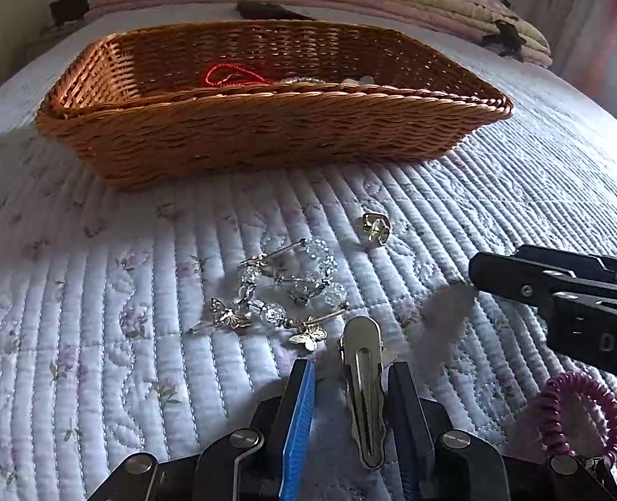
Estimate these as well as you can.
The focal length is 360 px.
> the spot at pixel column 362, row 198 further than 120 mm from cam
yes
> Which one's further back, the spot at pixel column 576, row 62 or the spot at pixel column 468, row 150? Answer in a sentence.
It's the spot at pixel column 576, row 62.
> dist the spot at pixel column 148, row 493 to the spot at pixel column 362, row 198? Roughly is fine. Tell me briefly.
Roughly 173 mm in a straight line.
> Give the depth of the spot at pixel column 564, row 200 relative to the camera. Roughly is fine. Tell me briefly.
Close to 249 mm.
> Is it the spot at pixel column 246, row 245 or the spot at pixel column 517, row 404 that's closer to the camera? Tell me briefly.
The spot at pixel column 517, row 404, it seems.
